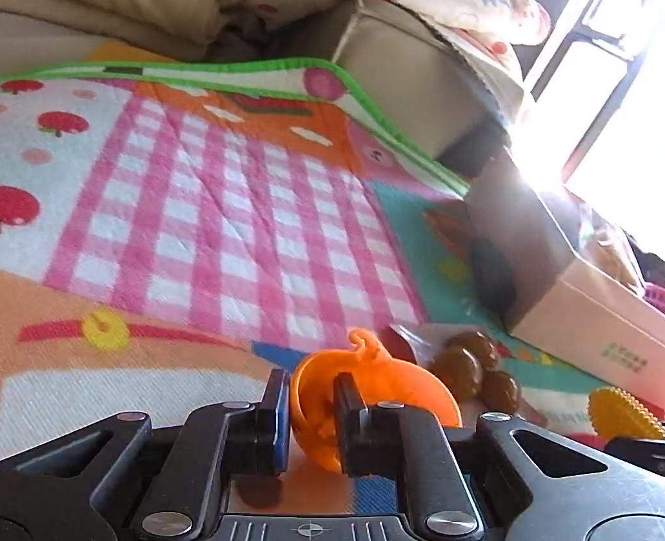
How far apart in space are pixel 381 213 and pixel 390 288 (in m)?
0.09

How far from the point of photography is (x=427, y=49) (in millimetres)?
464

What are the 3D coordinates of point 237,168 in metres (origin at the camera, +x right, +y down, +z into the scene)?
(-0.060, -0.064, 0.296)

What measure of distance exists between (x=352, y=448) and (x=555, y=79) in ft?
11.66

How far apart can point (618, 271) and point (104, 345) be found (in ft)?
1.14

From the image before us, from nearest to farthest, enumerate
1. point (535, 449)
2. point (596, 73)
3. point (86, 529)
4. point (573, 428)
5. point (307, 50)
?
point (86, 529) < point (535, 449) < point (573, 428) < point (307, 50) < point (596, 73)

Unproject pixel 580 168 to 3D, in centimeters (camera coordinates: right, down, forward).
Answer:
(154.9, -62.4, 267.1)

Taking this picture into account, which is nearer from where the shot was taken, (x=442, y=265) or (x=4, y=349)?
(x=4, y=349)

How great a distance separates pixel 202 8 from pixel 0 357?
55.8 centimetres

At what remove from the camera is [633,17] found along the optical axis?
2.17m

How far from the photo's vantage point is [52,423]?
12.2 cm

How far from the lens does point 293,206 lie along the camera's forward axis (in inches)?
11.54

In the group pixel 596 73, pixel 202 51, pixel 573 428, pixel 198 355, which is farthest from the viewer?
pixel 596 73

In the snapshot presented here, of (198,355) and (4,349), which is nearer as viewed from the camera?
(4,349)

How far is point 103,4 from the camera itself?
20.21 inches

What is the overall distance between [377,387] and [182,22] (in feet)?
1.88

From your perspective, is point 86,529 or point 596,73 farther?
point 596,73

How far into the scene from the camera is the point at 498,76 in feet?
1.55

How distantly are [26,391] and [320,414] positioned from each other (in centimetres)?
9.2

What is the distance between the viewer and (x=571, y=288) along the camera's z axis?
0.27m

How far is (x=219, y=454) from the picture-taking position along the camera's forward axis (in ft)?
0.26

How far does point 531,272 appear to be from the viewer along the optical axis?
0.31 metres

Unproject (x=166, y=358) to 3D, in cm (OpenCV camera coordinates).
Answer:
(-5.9, 3.2, 16.4)
